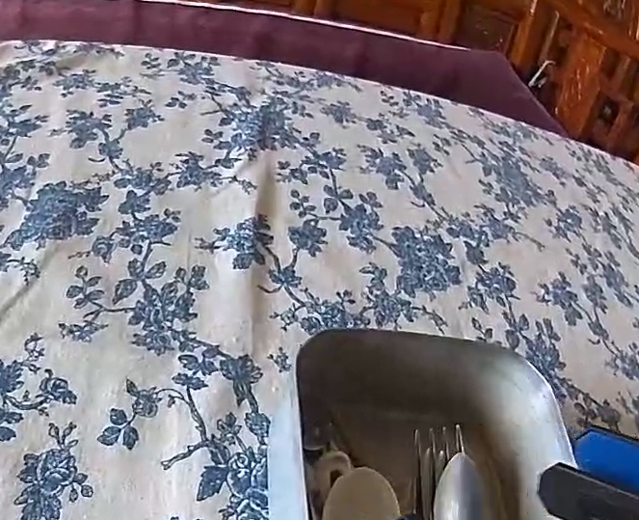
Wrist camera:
what is distance between pixel (168, 64) and pixel (91, 232)
In cm, please. Answer in JSON.
=> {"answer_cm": 26.3}
How far away from the viewer does pixel (91, 232) sit, in cm? Answer in JSON.
=> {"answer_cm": 32.2}
Pixel (319, 127) further away than pixel (505, 82)? Answer in JSON.
=> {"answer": false}
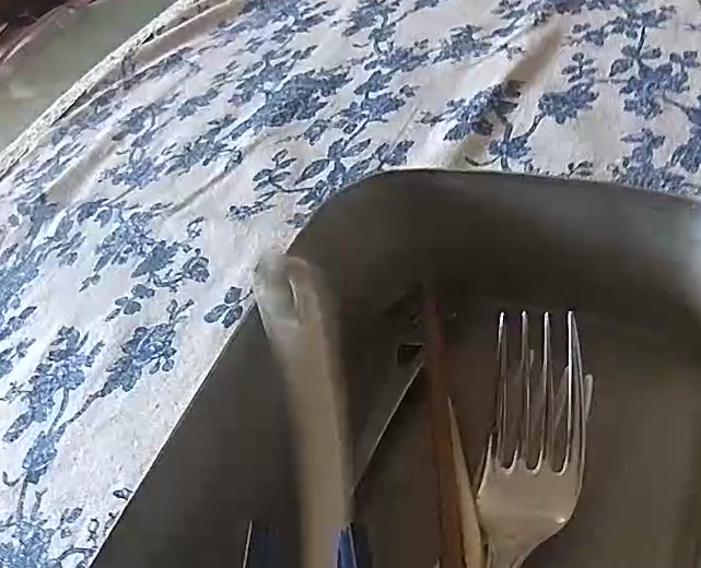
what is distance between pixel (448, 291) and pixel (219, 283)
In cm, please. Answer in JSON.
=> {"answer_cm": 10.3}
How far away from the viewer does pixel (592, 111) sit, in cm? Answer in JSON.
=> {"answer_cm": 28.1}
Pixel (21, 552) further away than pixel (219, 283)? Answer in JSON.
=> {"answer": false}
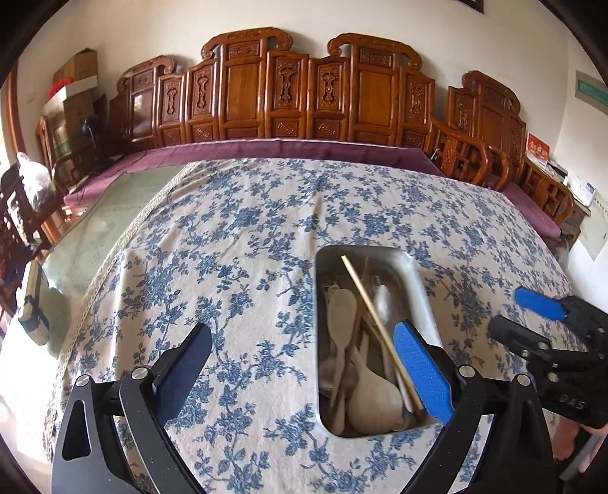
what is distance between pixel (311, 189) and pixel (356, 125)
In cm, please. Answer in JSON.
=> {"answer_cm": 84.1}
How far away from the viewer does pixel (282, 404) sit, in cm? Answer in JSON.
=> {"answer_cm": 19.5}
Pixel (145, 255) further away than pixel (306, 354)? Answer in JSON.
=> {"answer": true}
